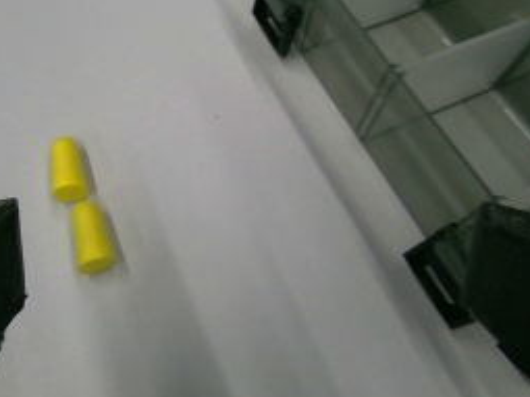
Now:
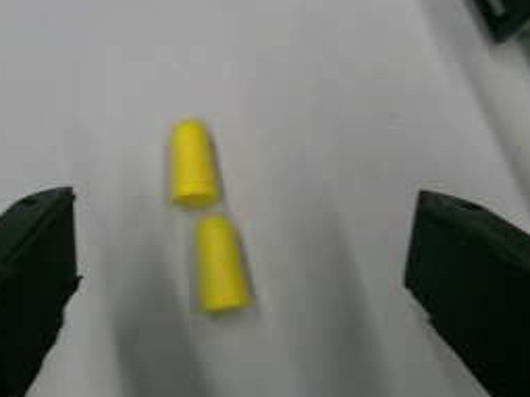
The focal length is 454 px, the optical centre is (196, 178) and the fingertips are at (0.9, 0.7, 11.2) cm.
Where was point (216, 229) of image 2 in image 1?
[86, 211]
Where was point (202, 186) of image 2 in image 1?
[73, 180]
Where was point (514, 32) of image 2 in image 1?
[291, 48]
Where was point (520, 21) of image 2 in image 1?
[289, 40]
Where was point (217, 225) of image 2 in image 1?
[87, 208]
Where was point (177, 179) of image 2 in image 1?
[55, 179]
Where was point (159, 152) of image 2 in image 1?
[43, 163]
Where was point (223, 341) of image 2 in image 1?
[100, 293]
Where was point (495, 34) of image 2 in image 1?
[279, 50]
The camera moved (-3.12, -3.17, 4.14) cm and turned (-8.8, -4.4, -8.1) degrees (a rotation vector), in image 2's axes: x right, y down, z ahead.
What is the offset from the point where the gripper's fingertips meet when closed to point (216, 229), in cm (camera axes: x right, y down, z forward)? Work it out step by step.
Same point in image 1: (86, 211)
Lens distortion: small
Corrected for the turn = (86, 211) rotated by (8.8, 4.4, 8.1) degrees = (123, 128)
Disparity in y = 128 - 229 = -101 px
Pixels from centre = 128 - 178 = -50 px
Depth = (focal length · move down - pixels from centre · move ahead) / disparity = (454 · (-3.17) - (-50) · 4.14) / (-101) = (-1439.18 - (-207)) / (-101) = -1232.18 / (-101) = 12.2 cm
Right of the camera = (x - centre x) · depth / focal length = (216 - 196) · 12.2 / 454 = 0.5 cm
Down from the camera = (y - centre y) · depth / focal length = (229 - 178) · 12.2 / 454 = 1.4 cm
From the fingertips = (right, down, depth) - fingertips = (0.5, 1.4, 12.2) - (0.9, 0.7, 11.2) = (-0.4, 0.7, 1.0) cm
Would the fingertips close on that exact spot? maybe
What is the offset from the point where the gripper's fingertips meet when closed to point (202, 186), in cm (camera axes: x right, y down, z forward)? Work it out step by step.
Same point in image 1: (73, 180)
Lens distortion: small
Corrected for the turn = (73, 180) rotated by (8.8, 4.4, 8.1) degrees = (114, 96)
Disparity in y = 96 - 186 = -90 px
Pixels from centre = 96 - 178 = -82 px
Depth = (focal length · move down - pixels from centre · move ahead) / disparity = (454 · (-3.17) - (-82) · 4.14) / (-90) = (-1439.18 - (-339.48)) / (-90) = -1099.7 / (-90) = 12.2 cm
Right of the camera = (x - centre x) · depth / focal length = (202 - 196) · 12.2 / 454 = 0.2 cm
Down from the camera = (y - centre y) · depth / focal length = (186 - 178) · 12.2 / 454 = 0.2 cm
From the fingertips = (right, down, depth) - fingertips = (0.2, 0.2, 12.2) - (0.9, 0.7, 11.2) = (-0.7, -0.5, 1.0) cm
Would the fingertips close on that exact spot? maybe
